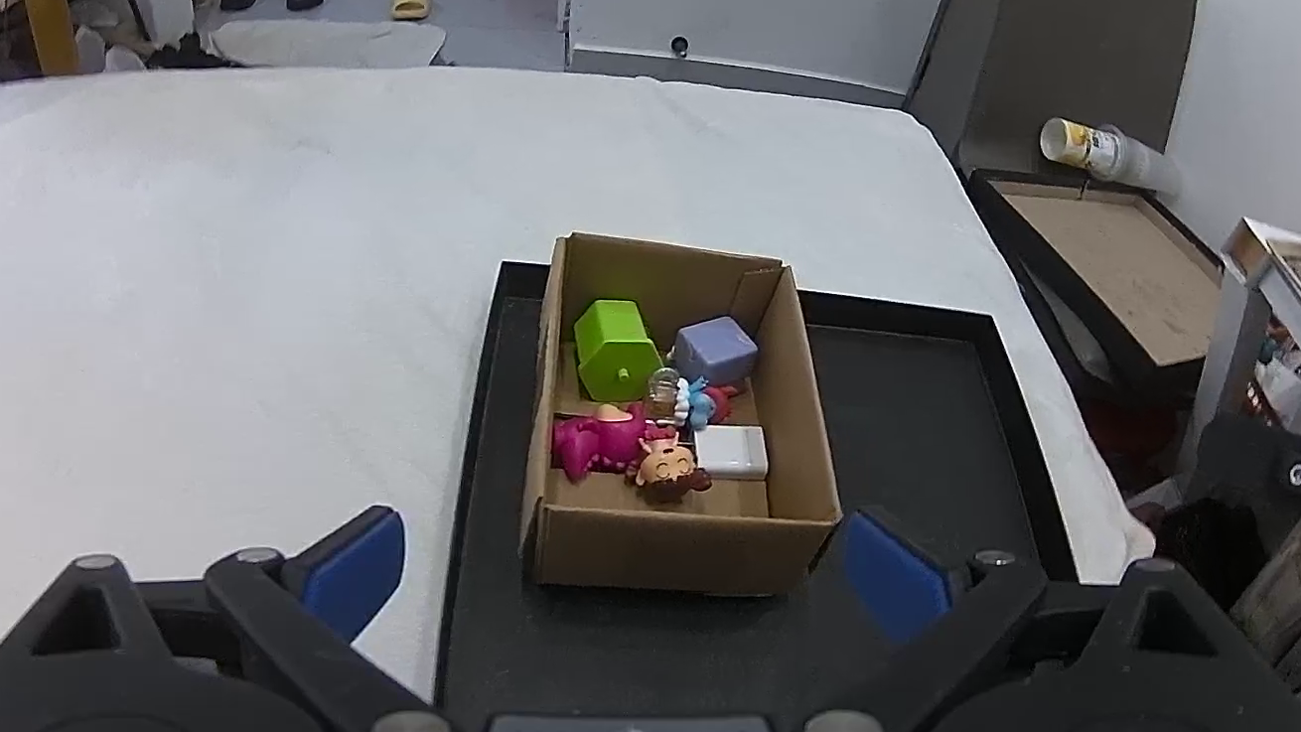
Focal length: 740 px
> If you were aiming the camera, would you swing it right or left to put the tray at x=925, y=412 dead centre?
Right
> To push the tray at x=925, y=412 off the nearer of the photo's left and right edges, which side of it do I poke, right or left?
Left
